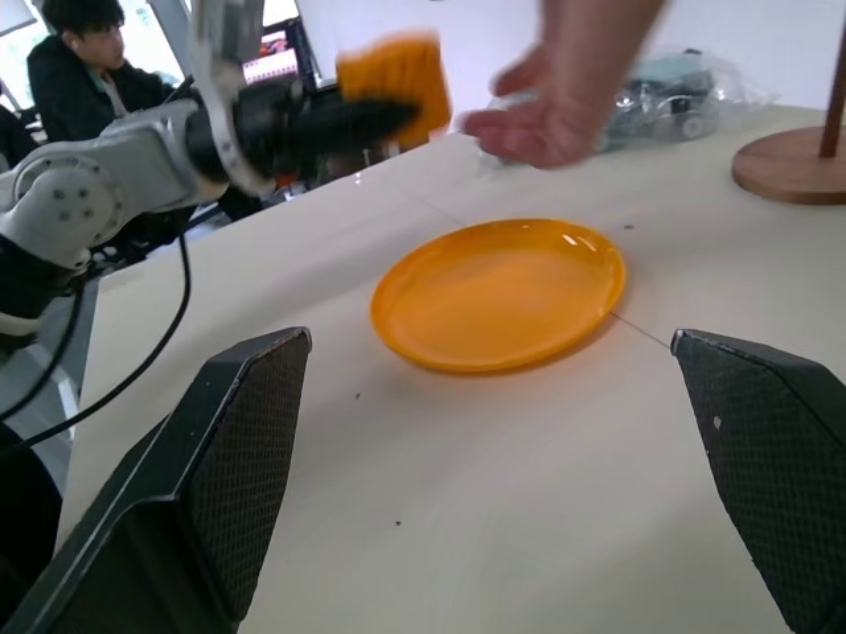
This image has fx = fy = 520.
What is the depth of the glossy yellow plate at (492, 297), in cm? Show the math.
Real size ≈ 18.9 cm
Opposite edges: (374, 323), (624, 268)
Size in pixels = √((624 - 374)² + (323 - 268)²) = 256 px
Distance from the camera = focal length × real size / size in pixels = 520 × 18.9 / 256 = 38.4 cm
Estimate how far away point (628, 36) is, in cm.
22.3
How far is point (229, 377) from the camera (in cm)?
7.1
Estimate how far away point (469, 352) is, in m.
0.360
